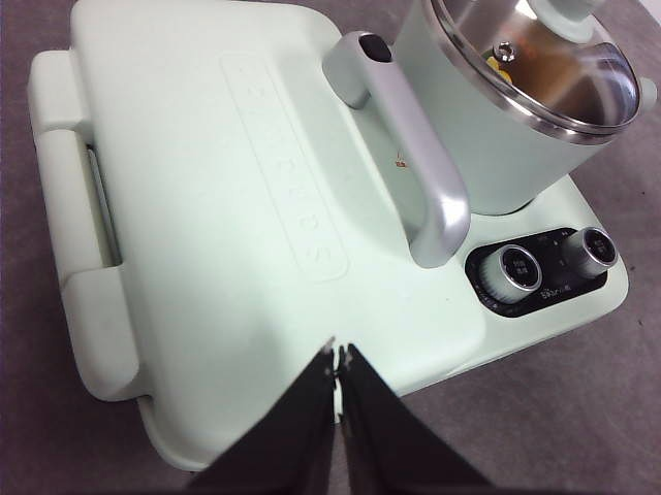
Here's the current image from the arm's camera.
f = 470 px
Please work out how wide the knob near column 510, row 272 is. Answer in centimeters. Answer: about 3.7 cm
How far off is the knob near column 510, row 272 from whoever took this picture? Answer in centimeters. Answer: about 28.8 cm
